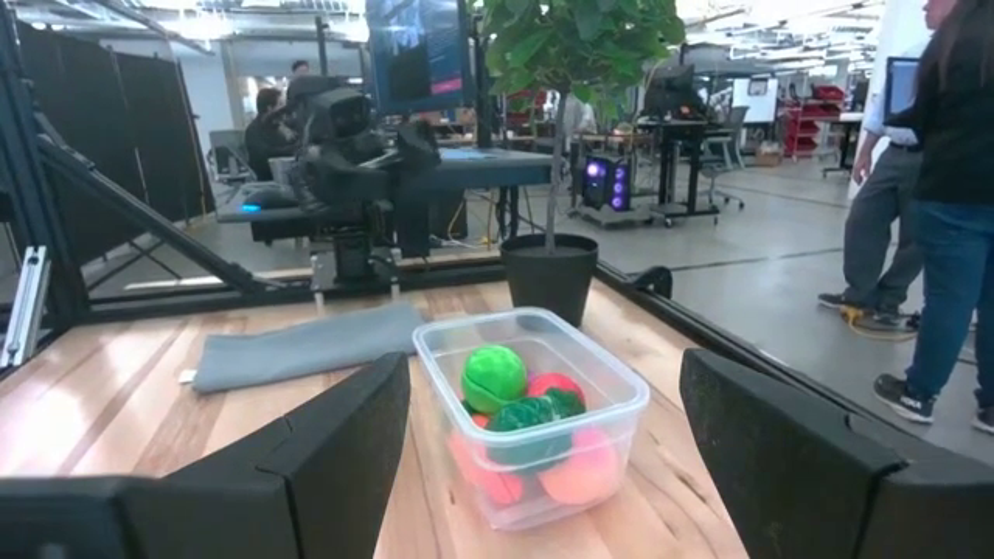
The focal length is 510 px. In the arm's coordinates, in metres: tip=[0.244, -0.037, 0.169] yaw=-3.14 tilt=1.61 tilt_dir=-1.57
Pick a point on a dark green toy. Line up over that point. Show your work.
Dark green toy: at (547, 409)
Going straight down, the gripper lands: below the image
Gap right in the image ≈ 0.022 m
Gap up in the image ≈ 0.170 m
Image right, in the arm's axes = (cos(yaw), sin(yaw)) = (cos(-3.14), sin(-3.14)) = (-1.000, -0.002)
Image up, in the arm's axes = (-sin(yaw), cos(yaw)) = (0.002, -1.000)
Move = gap right × image right + gap up × image up = 0.022 × (-1.000, -0.002) + 0.170 × (0.002, -1.000) = (-0.022, -0.170) m
Target = tip + move = (0.244, -0.037) + (-0.022, -0.170) = (0.222, -0.207) m
Distance to move = √((-0.022)² + (-0.170)²) = 0.171 m
Lined up already (within 0.02 m)? 0.171 ≥ 0.02, so no
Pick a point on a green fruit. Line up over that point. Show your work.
Green fruit: at (494, 374)
Going straight down, the gripper lands: below the image
Gap right in the image ≈ -0.011 m
Gap up in the image ≈ 0.226 m
Image right, in the arm's axes = (cos(yaw), sin(yaw)) = (cos(-3.14), sin(-3.14)) = (-1.000, -0.002)
Image up, in the arm's axes = (-sin(yaw), cos(yaw)) = (0.002, -1.000)
Move = gap right × image right + gap up × image up = -0.011 × (-1.000, -0.002) + 0.226 × (0.002, -1.000) = (0.011, -0.226) m
Target = tip + move = (0.244, -0.037) + (0.011, -0.226) = (0.255, -0.263) m
Distance to move = √(0.011² + (-0.226)²) = 0.226 m
Lined up already (within 0.02 m)? 0.226 ≥ 0.02, so no
